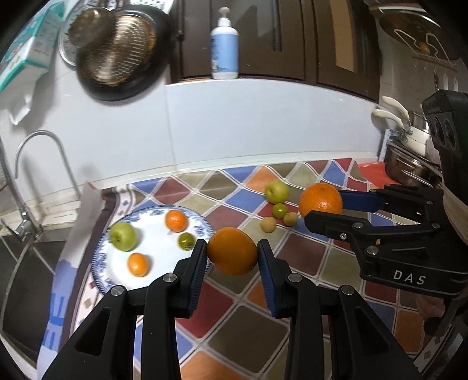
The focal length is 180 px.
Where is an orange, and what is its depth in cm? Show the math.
Pixel: (232, 251)
Endpoints: (219, 270), (246, 234)
Span in pixels = √((246 - 219)² + (270 - 234)²) = 45 px
True span ≈ 2.9 cm
Depth = focal length · true span / span in pixels = 180 · 2.9 / 45 = 11.6 cm
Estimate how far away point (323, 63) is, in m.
0.373
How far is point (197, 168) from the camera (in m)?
0.420
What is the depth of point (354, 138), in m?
0.467
